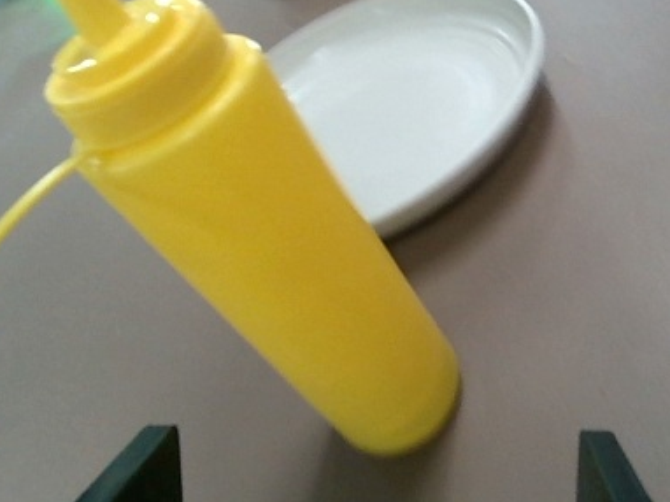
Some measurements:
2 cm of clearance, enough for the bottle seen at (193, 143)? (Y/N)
N
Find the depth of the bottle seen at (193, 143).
13.5 cm
